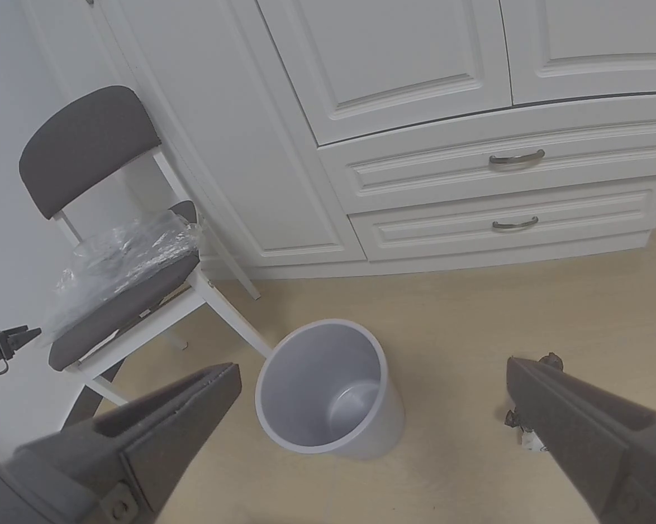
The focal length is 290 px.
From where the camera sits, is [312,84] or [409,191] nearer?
[312,84]

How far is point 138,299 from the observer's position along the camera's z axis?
1.483 feet

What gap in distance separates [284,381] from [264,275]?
22.07 inches

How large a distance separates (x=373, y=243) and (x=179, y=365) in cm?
77.5

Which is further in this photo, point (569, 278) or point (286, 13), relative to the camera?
point (569, 278)

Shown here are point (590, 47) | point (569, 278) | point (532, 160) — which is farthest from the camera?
point (569, 278)

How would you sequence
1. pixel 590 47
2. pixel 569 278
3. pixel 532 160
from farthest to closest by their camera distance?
pixel 569 278
pixel 532 160
pixel 590 47

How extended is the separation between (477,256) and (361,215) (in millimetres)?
332

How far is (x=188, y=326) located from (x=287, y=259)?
0.509 m

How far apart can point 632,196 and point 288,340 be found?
80.4 cm

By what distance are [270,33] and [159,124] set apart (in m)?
0.410

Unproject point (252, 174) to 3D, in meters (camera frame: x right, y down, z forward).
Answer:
(-0.194, -0.215, 0.703)

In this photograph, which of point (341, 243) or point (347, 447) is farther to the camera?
point (341, 243)

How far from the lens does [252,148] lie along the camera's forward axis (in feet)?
2.105

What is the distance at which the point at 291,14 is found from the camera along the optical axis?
1.298ft

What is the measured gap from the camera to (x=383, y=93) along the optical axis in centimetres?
46.4

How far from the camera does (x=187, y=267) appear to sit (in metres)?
0.471

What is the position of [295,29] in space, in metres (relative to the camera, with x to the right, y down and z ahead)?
(-0.070, -0.405, 0.415)

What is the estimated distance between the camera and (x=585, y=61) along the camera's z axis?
0.964 ft

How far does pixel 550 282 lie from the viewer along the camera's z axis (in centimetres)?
61.0

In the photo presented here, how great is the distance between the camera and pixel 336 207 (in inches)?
27.79

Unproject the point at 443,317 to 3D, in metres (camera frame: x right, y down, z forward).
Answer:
(0.288, 0.145, 0.692)

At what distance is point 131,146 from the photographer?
0.619 m
